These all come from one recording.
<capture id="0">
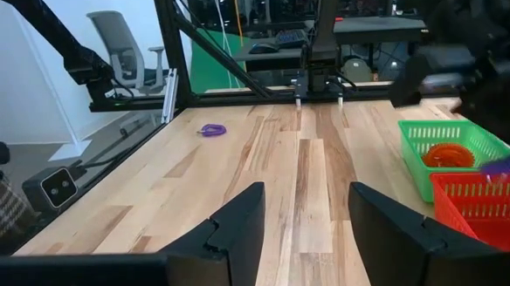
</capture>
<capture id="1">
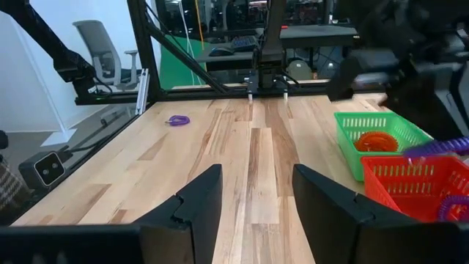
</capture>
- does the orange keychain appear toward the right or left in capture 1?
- right
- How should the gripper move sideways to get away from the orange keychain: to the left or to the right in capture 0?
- left
